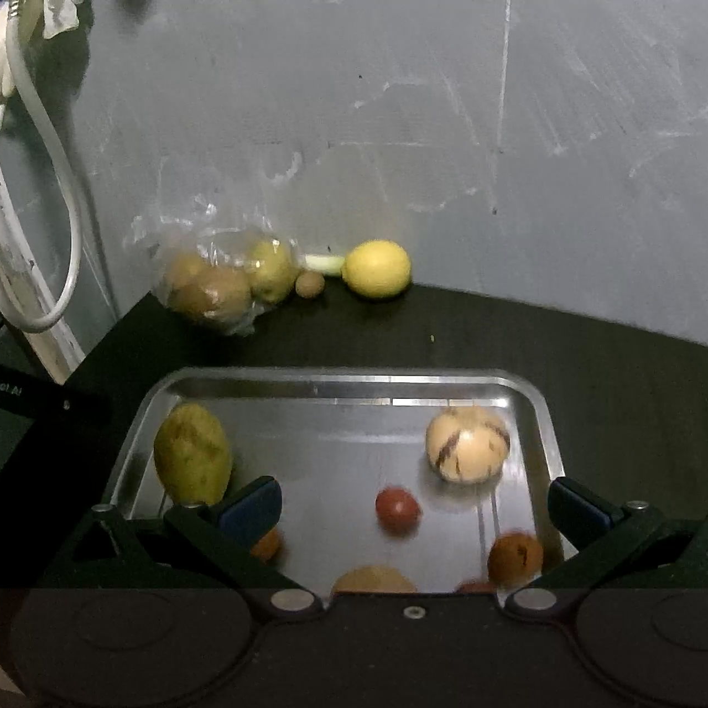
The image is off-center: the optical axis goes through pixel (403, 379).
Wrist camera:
Input: xyz of the striped cream melon relative to the camera, in inches, axes x right, y down, z forward.
Output: (1.4, 1.6, 9.0)
Input: Suppose the camera sits at the origin with axes x right, y down, z forward. Where, in inches, is the green-yellow mango?
Output: (-4.8, 1.7, 8.3)
Input: Relative to the camera, where is the yellow lemon? Axes are x right, y down, z forward; units are inches.
Output: (-1.0, -3.6, 13.9)
